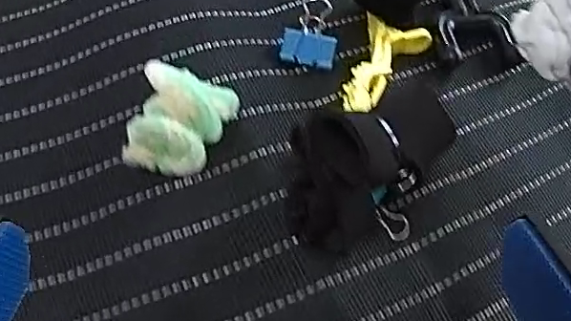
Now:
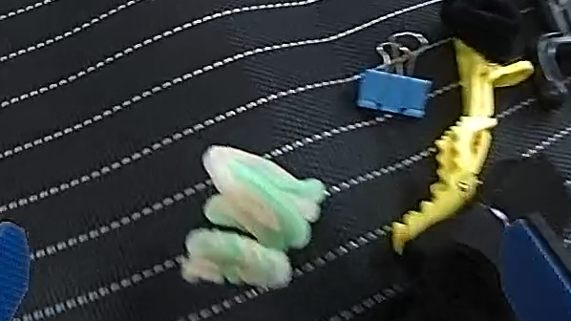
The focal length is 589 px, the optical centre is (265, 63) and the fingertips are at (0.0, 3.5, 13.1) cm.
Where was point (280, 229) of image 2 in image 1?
[197, 118]
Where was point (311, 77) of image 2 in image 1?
[241, 36]
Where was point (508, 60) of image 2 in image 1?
[407, 27]
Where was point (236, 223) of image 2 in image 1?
[164, 109]
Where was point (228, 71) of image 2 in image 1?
[174, 27]
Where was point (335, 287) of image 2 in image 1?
[247, 186]
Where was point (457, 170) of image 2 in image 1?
[355, 101]
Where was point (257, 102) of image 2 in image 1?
[195, 48]
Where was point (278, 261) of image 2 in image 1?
[195, 142]
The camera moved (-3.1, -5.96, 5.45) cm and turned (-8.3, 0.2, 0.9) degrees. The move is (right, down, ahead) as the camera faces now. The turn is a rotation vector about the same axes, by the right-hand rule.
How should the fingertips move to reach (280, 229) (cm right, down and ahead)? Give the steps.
Match in image 1: (197, 118)
Lens distortion: small
With the camera's turn undone = (197, 118) rotated by (8.3, -0.2, -0.9) degrees = (195, 34)
Disparity in y = 34 − 229 = -195 px
Pixels from centre = 34 − 63 = -29 px
Depth = (focal length × move down − pixels from centre × move ahead) / disparity = (589 × (-5.96) − (-29) × 5.45) / (-195) = (-3510.44 − (-158.05)) / (-195) = -3352.39 / (-195) = 17.2 cm
Right of the camera ≈ 0.4 cm
Down from the camera ≈ 5.0 cm
Offset = (right, down, depth) − fingertips = (0.4, 5.0, 17.2) − (0.0, 3.5, 13.1) = (0.4, 1.5, 4.1) cm
Is that point where the fingertips would close? no
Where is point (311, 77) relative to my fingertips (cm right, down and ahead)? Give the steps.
Match in image 1: (241, 36)
Lens distortion: small
With the camera's turn undone = (241, 36) rotated by (8.3, -0.2, -0.9) degrees = (237, -50)
Disparity in y = -50 − 77 = -127 px
Pixels from centre = -50 − 63 = -113 px
Depth = (focal length × move down − pixels from centre × move ahead) / disparity = (589 × (-5.96) − (-113) × 5.45) / (-127) = (-3510.44 − (-615.85)) / (-127) = -2894.59 / (-127) = 22.8 cm
Right of the camera = (x − centre x) × depth / focal length = (311 − 265) × 22.8 / 589 = 1.8 cm
Down from the camera = (y − centre y) × depth / focal length = (77 − 63) × 22.8 / 589 = 0.5 cm
Offset = (right, down, depth) − fingertips = (1.8, 0.5, 22.8) − (0.0, 3.5, 13.1) = (1.8, -3.0, 9.7) cm
Is that point where the fingertips would close? no
